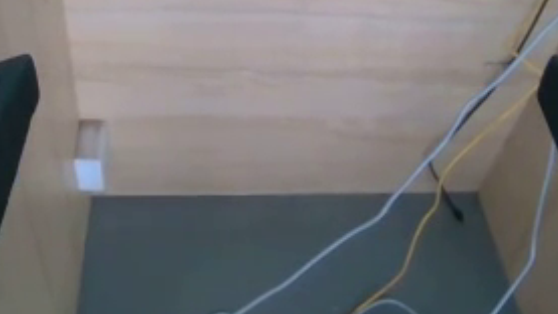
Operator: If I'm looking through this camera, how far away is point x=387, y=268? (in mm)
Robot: 1243 millimeters.
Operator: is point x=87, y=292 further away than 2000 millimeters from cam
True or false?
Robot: False.
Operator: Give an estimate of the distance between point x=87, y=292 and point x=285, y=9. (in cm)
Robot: 57.8 centimeters.
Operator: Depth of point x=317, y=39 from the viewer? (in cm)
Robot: 101.5 centimeters.
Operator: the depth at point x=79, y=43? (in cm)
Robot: 96.1 centimeters.
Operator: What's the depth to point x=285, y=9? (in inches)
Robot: 37.8 inches.
